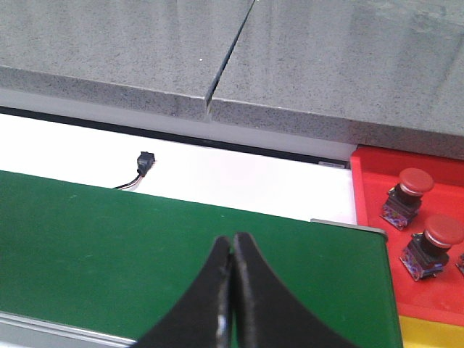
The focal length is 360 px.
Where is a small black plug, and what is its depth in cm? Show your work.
Location: (146, 159)
Edges: (138, 172), (150, 153)
Span in the image = sqrt((150 - 138)^2 + (172 - 153)^2) = 22 px
Real span ≈ 3.4 cm
Depth = focal length * real span / span in the image = 360 * 3.4 / 22 = 55.6 cm
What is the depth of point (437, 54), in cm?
63.8
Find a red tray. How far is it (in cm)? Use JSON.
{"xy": [436, 299], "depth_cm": 38.9}
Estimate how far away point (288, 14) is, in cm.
73.5
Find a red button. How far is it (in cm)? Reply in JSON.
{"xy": [416, 180], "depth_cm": 41.5}
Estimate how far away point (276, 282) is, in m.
0.084
